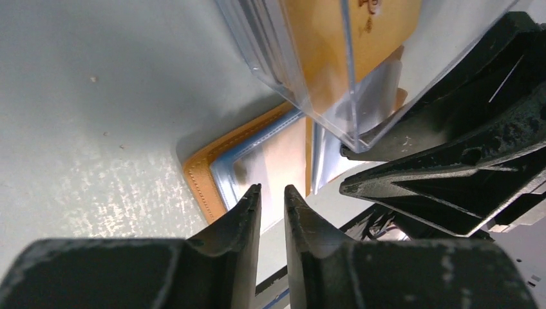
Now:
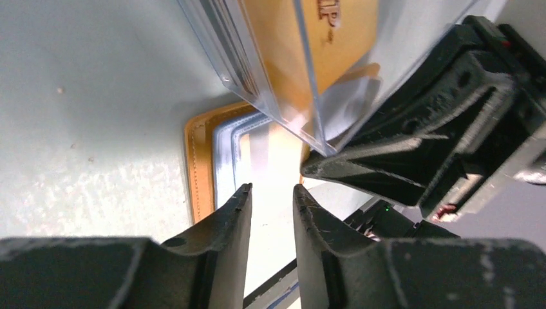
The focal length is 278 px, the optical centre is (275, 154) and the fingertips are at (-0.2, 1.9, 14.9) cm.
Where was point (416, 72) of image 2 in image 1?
[462, 61]
